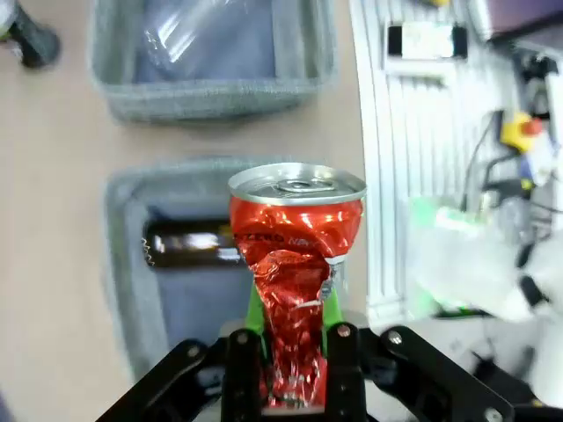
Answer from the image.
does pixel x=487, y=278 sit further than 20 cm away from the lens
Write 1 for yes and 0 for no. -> 1
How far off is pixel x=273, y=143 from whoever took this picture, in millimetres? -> 360 mm
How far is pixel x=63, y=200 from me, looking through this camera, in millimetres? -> 313 mm
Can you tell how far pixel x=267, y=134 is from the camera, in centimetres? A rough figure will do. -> 36 cm
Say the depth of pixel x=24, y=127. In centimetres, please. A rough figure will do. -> 29 cm
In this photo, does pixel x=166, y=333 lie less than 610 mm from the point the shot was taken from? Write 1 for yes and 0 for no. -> 1
